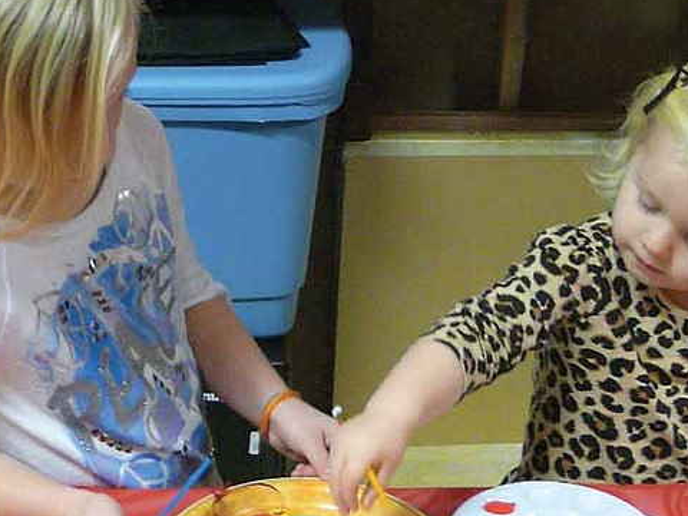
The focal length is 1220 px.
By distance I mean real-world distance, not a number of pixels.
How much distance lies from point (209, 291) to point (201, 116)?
495 mm

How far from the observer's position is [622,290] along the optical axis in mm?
1284

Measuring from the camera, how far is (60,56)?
97 cm

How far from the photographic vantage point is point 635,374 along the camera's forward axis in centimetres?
129

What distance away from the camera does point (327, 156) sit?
7.57 feet

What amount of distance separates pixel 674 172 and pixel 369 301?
126 centimetres

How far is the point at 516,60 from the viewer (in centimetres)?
229

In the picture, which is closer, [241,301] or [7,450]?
[7,450]

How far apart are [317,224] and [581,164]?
0.52 m

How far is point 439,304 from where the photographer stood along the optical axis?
94.3 inches

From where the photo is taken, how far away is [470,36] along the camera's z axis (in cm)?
233

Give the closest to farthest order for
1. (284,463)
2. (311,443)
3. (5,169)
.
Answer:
(5,169) → (311,443) → (284,463)

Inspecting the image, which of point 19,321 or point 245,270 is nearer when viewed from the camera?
point 19,321

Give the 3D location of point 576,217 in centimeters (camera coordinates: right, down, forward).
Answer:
(45, -8, 235)

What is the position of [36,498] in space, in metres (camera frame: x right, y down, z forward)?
(-0.26, 0.20, 1.03)

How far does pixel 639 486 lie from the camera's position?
3.74 ft

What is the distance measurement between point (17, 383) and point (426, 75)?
1386 millimetres

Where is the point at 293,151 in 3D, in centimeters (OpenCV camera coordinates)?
(-8, -16, 185)

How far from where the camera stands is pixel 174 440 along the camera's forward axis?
4.10 feet

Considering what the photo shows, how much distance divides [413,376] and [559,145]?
1272 mm

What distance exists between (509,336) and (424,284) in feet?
3.80

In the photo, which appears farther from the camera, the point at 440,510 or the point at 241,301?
the point at 241,301

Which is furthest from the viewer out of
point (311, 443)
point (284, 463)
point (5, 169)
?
point (284, 463)
